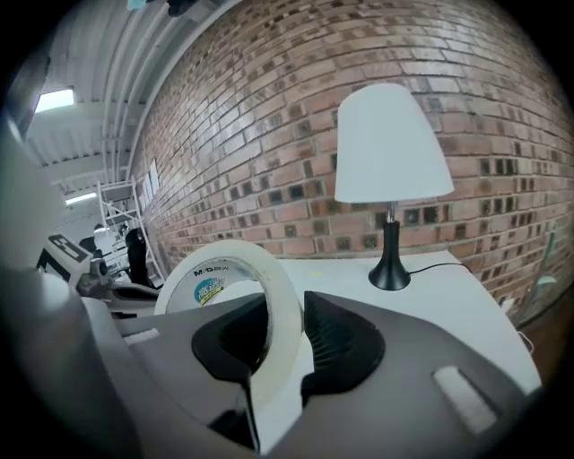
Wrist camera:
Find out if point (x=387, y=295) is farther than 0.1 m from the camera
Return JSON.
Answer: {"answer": true}
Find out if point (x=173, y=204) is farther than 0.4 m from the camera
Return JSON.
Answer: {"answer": true}
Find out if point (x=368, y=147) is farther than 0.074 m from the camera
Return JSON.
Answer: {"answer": true}
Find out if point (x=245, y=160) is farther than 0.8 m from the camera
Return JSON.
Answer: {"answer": false}
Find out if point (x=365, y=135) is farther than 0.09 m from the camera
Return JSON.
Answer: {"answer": true}
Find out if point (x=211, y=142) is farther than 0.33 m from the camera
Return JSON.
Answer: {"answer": true}
